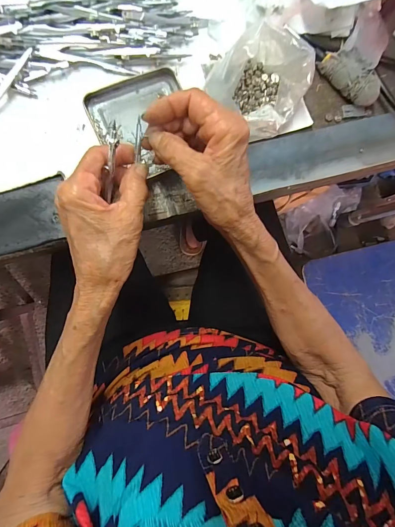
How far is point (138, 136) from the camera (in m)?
0.246
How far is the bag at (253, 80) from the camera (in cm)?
29.8
